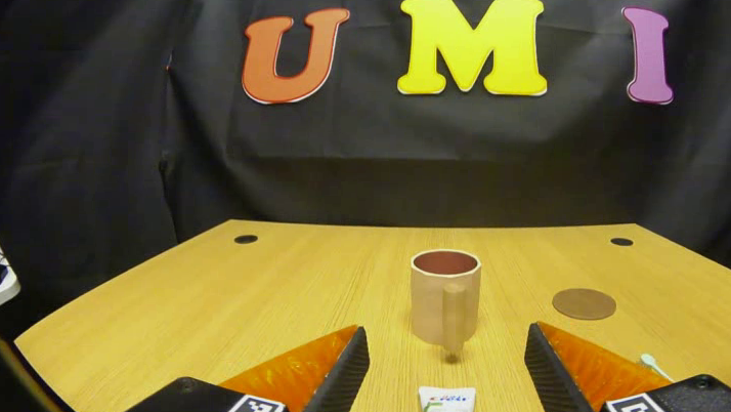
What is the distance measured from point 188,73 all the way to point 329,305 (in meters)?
0.767

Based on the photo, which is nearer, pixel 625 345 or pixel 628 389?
pixel 628 389

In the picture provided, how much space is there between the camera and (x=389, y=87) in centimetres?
67.6

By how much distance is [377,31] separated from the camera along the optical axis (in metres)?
0.661

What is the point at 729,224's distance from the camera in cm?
45.6

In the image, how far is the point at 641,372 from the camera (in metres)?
0.070

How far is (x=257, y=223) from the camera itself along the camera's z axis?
73.7 centimetres

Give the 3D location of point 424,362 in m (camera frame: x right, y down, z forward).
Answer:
(0.046, 0.164, 0.269)

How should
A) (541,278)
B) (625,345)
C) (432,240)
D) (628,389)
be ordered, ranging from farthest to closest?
(432,240) > (541,278) > (625,345) > (628,389)

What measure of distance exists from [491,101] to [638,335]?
0.572 m

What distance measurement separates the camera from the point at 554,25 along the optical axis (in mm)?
543

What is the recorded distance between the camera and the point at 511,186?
25.33 inches

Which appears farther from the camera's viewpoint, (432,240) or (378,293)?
(432,240)

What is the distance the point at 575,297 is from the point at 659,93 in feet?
2.056

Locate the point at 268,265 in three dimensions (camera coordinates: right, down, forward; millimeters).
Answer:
(-159, 106, 503)

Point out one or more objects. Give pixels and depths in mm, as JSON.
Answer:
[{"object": "beige cup", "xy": [445, 295], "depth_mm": 257}, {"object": "wooden desk", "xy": [210, 314], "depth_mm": 355}, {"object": "round brown coaster", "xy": [584, 303], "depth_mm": 312}]

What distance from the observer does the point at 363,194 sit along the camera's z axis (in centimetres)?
72.6

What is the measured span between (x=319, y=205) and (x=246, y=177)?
0.706ft
